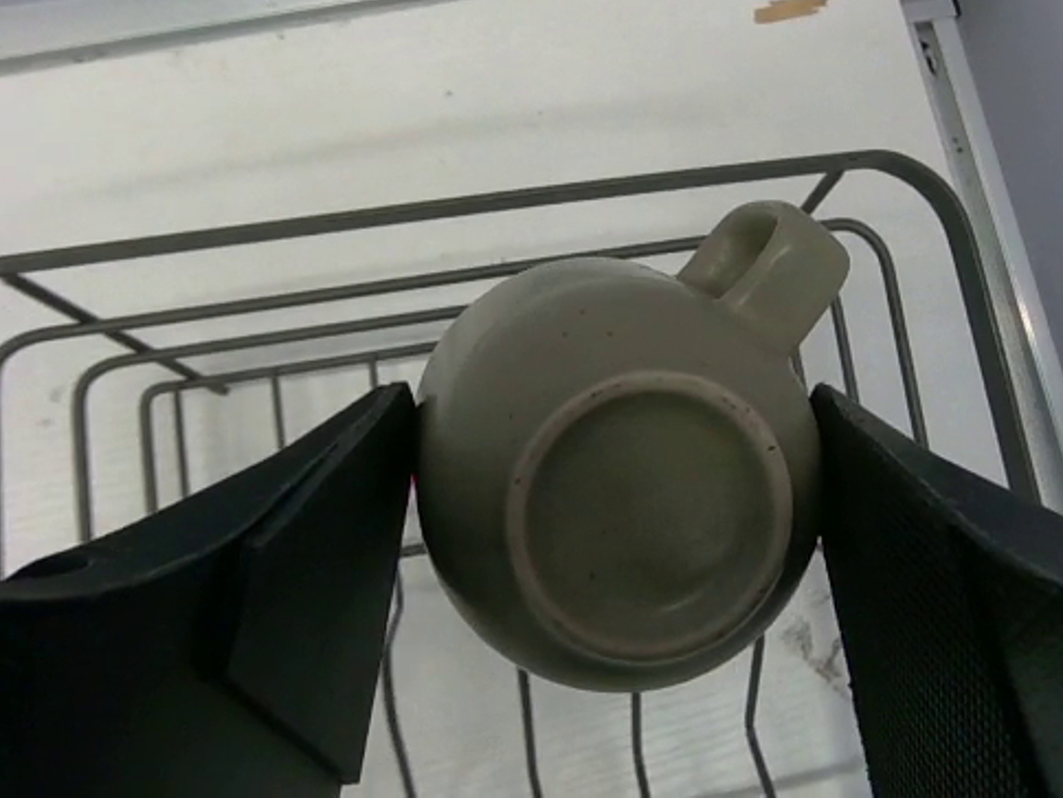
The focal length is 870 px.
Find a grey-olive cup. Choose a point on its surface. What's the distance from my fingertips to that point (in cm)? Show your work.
Where the fingertips would meet: pixel (606, 388), depth ≈ 14.9 cm
Grey-olive cup: pixel (620, 513), depth ≈ 11.3 cm
Ahead = object depth - fingertip depth = 11.3 - 14.9 = -3.6 cm
Right of the fingertips ≈ 0.2 cm
Down from the fingertips ≈ 1.2 cm
Straight-line distance = sqrt(ahead^2 + right^2 + down^2) = sqrt((-3.6)^2 + 0.2^2 + 1.2^2) = 3.8 cm
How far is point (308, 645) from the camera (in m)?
0.093
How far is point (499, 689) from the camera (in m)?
0.282
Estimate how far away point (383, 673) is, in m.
0.279
